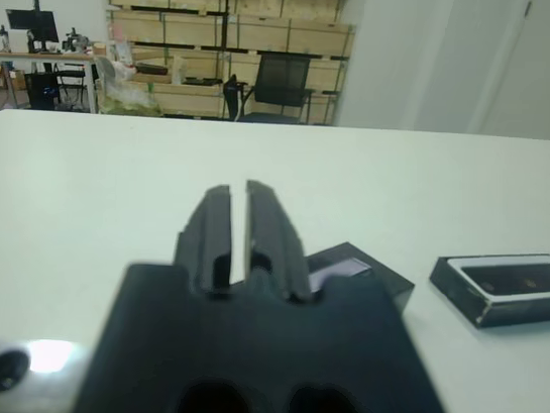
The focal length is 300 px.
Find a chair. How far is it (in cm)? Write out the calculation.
Position in the image: (268, 84)
Edges: (223, 88), (305, 88)
Size in the image = 305 - 223 = 82 px
True size ≈ 66.4 cm
Depth = focal length × true size / size in the image = 300 × 66.4 / 82 = 242.9 cm
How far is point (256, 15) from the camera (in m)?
2.351
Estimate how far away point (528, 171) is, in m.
0.519
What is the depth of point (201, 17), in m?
2.304
